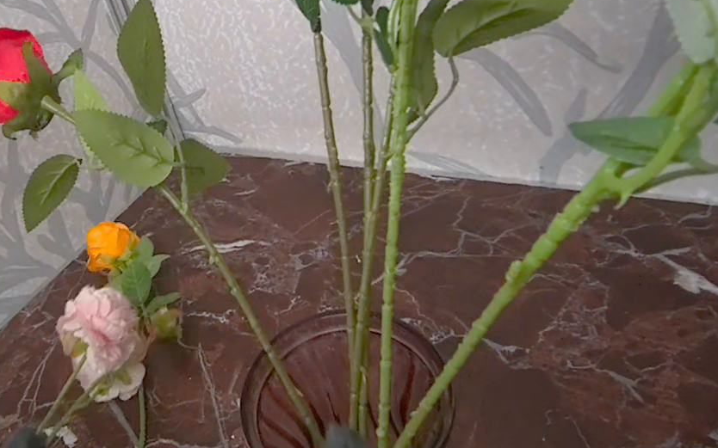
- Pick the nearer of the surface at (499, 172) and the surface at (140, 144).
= surface at (140, 144)
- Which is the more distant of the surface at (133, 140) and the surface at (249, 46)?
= surface at (249, 46)
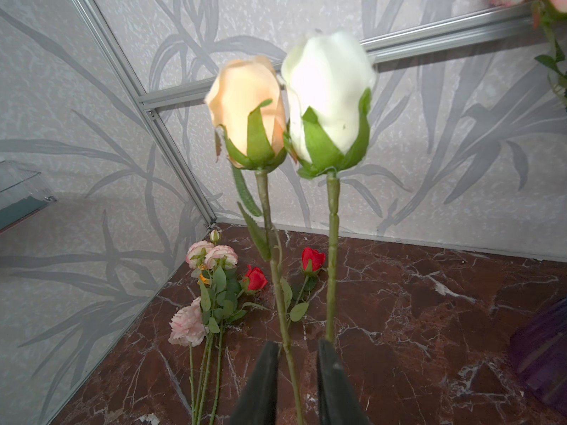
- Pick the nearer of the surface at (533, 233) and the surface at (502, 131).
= surface at (502, 131)
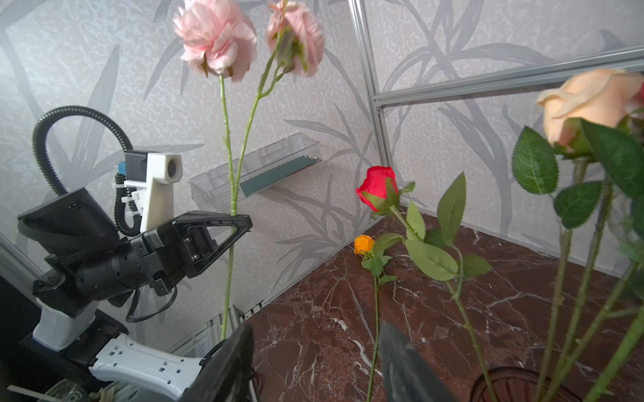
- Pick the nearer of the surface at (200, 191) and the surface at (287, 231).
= surface at (200, 191)
